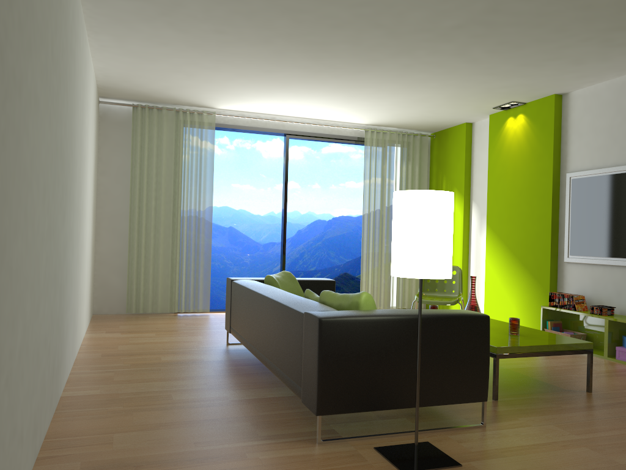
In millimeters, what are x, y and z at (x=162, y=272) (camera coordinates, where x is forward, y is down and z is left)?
(6767, 462, 1881)

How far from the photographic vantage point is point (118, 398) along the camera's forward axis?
331 centimetres

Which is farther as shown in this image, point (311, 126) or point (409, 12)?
point (311, 126)

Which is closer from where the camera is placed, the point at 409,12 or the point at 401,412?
the point at 401,412

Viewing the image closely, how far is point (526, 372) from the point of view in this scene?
4.30m

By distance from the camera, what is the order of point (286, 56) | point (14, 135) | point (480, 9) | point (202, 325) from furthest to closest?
1. point (202, 325)
2. point (286, 56)
3. point (480, 9)
4. point (14, 135)

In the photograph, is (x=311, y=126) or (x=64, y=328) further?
(x=311, y=126)

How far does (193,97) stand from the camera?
642 cm

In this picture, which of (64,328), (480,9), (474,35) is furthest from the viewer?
(474,35)

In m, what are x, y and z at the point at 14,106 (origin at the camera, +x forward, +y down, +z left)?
(1.71, -0.41, 0.94)

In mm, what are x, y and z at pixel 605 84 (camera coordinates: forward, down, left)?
(5324, -1474, -2873)

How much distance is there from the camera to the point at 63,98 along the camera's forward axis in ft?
9.87

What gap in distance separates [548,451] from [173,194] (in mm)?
5332

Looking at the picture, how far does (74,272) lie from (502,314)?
4.79 m

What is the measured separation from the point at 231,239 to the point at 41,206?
1114 cm

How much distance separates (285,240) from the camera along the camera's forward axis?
24.5 ft

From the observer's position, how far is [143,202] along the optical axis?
6675mm

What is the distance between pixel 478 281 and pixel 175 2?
5.10m

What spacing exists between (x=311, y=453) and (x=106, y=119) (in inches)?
213

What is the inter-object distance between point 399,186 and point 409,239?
5.51 m

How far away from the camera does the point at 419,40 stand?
4.37 meters

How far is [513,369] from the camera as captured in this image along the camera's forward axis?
4393 millimetres

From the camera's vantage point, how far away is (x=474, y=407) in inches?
131
